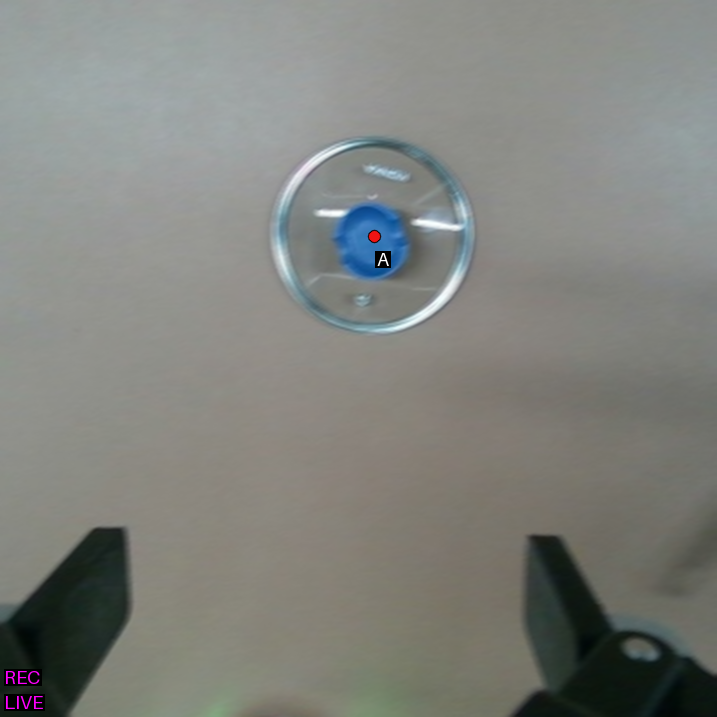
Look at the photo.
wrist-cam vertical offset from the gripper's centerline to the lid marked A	9cm up
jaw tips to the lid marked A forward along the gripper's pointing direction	39cm
